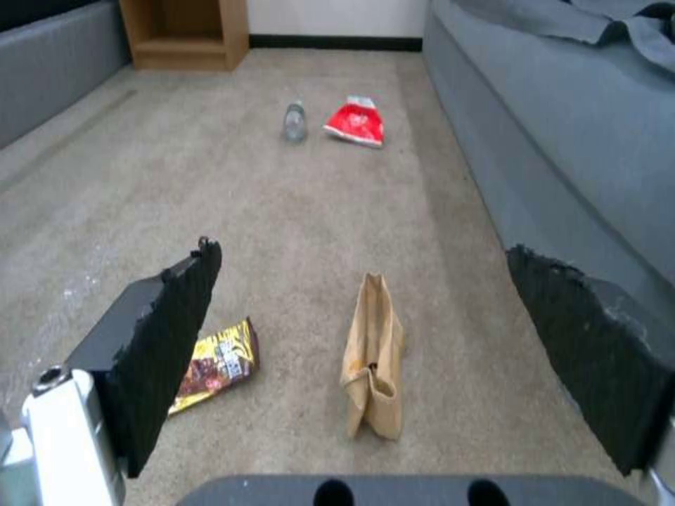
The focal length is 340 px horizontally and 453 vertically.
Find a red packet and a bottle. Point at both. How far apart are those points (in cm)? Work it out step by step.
Red packet: pixel (357, 124), depth: about 94.5 cm
Bottle: pixel (294, 121), depth: about 92.5 cm
Offset in the image plane: about 17.2 cm
Depth offset = 94.5 - 92.5 = 2.0 cm
Distance = sqrt(offset in the image plane^2 + depth offset^2) = sqrt(17.2^2 + 2.0^2) = 17.3 cm
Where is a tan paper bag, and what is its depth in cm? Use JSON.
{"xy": [383, 367], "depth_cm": 42.3}
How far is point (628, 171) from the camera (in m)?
0.325
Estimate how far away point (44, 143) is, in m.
0.939
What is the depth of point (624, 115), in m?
0.332
